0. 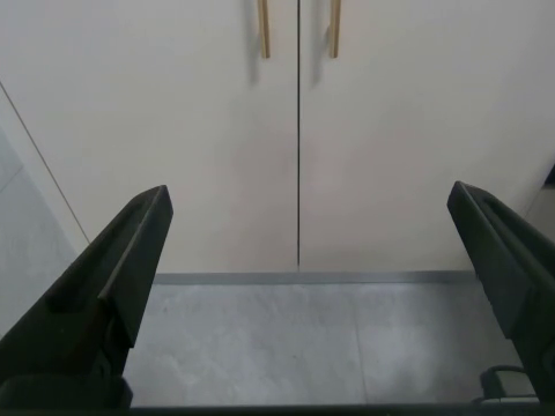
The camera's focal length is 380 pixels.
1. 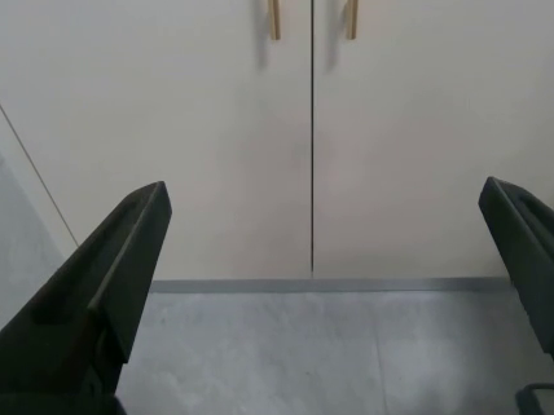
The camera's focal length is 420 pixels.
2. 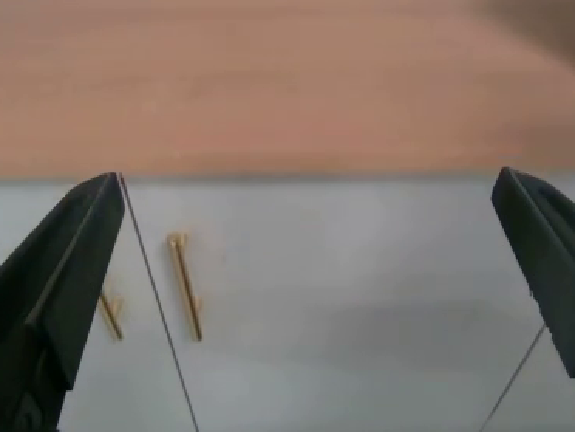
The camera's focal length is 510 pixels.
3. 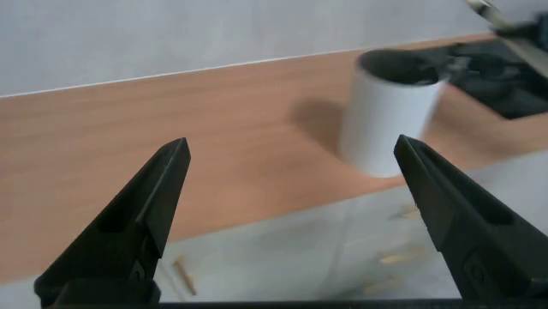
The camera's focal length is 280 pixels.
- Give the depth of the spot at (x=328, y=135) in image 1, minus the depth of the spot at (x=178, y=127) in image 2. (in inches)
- 7.4 in.
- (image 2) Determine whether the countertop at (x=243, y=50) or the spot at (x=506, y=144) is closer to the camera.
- The spot at (x=506, y=144).
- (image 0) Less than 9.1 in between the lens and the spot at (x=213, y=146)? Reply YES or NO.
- NO.
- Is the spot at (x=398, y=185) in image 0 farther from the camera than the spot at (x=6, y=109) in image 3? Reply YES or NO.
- NO.
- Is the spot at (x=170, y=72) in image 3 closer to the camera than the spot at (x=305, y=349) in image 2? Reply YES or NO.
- NO.
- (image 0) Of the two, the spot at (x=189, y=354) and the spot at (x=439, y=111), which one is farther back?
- The spot at (x=189, y=354).
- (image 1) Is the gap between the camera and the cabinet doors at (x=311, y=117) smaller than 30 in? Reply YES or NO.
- YES.
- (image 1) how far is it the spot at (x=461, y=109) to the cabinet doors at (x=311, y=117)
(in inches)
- 7.4 in.
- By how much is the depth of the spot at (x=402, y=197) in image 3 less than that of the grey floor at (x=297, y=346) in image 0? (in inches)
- 7.3 in.
